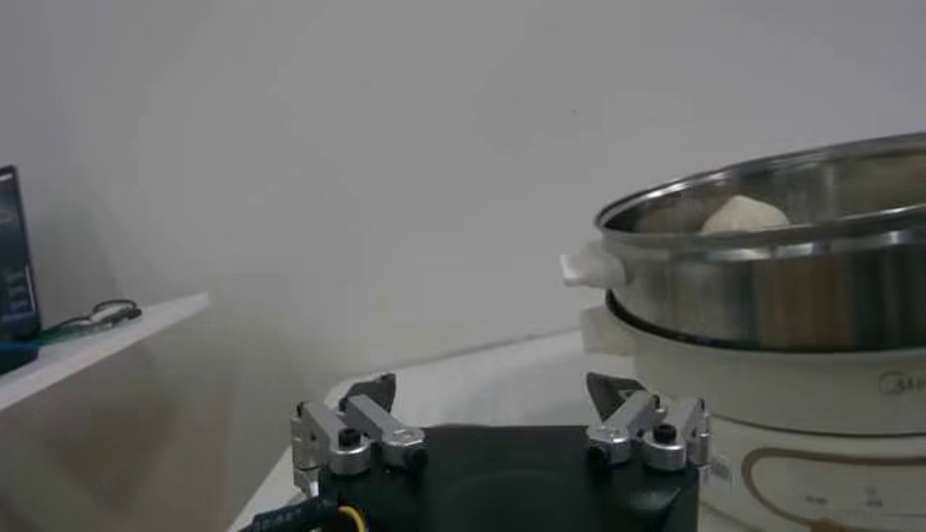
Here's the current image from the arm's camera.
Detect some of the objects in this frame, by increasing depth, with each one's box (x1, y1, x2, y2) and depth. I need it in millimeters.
1. white electric steamer pot: [561, 134, 926, 531], 257 mm
2. black cable: [35, 299, 142, 343], 624 mm
3. black monitor: [0, 166, 41, 341], 672 mm

